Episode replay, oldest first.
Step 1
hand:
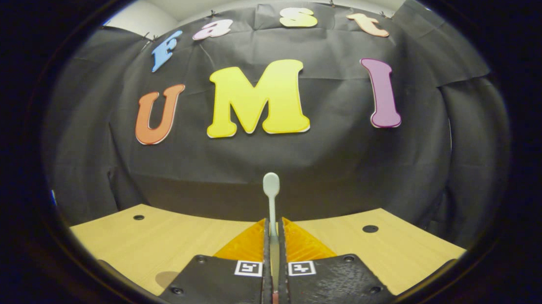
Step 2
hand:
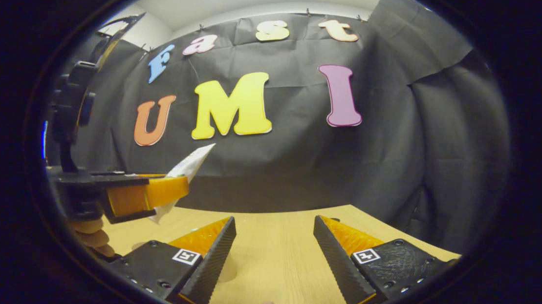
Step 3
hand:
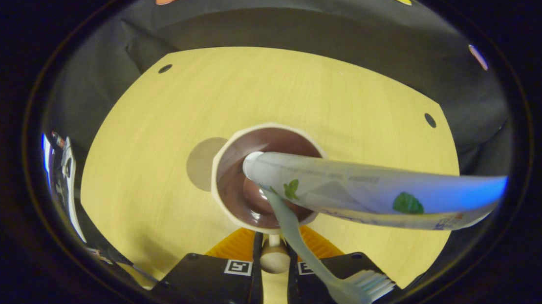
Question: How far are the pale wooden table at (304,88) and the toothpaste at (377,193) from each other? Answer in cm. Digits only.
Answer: 30.2

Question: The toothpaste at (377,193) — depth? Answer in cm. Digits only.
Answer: 3.8

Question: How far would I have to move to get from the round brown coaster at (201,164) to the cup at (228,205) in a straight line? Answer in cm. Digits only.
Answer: 16.4

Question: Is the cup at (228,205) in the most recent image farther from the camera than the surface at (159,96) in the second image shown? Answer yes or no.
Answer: No.

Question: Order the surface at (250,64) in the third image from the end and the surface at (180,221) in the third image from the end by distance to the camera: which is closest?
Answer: surface at (180,221) in the third image from the end

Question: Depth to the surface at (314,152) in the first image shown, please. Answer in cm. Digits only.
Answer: 47.1

